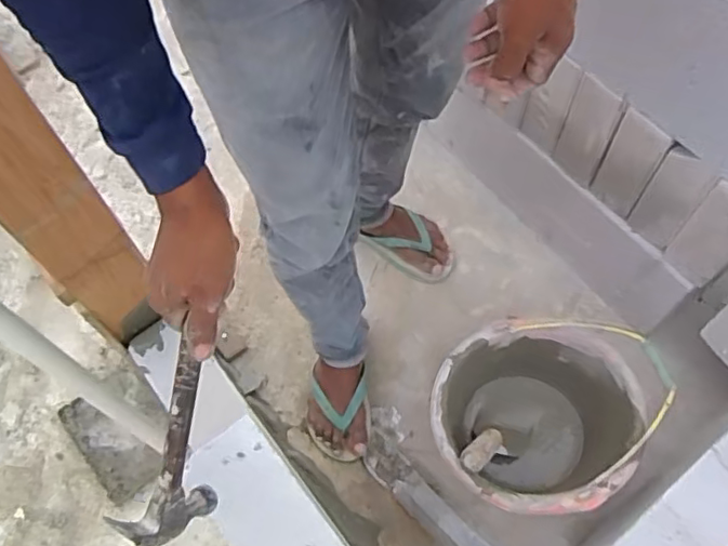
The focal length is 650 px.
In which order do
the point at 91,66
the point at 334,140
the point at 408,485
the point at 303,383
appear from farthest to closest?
1. the point at 303,383
2. the point at 408,485
3. the point at 334,140
4. the point at 91,66

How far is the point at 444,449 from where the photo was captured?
90.5 cm

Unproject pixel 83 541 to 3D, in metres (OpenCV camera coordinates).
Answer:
(-0.461, 0.441, 1.016)

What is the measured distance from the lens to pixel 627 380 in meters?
0.943

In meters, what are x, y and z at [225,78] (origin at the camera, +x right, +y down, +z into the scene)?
(-0.120, -0.167, 0.565)

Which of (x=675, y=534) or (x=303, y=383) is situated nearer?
(x=675, y=534)

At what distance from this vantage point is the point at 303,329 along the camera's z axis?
1183mm

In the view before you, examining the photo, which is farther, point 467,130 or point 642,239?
point 467,130

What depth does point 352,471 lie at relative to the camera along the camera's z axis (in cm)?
106.2

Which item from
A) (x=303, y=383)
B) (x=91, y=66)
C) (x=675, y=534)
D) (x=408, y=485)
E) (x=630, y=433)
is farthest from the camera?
(x=303, y=383)

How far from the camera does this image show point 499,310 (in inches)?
47.40

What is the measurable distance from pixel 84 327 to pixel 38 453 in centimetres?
24.4

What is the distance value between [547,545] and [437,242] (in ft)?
1.822

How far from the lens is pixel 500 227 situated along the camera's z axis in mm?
1292

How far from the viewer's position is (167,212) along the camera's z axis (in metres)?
0.481

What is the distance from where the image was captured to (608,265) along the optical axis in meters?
1.149

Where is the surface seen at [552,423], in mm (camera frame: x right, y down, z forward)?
(303, 244, 1062)

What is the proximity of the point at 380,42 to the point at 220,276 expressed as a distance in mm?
375

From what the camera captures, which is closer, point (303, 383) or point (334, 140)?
point (334, 140)

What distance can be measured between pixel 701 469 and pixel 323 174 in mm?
641

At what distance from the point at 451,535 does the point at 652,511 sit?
26.1 centimetres

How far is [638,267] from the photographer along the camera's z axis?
1083mm

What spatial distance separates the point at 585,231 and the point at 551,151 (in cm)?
15.4
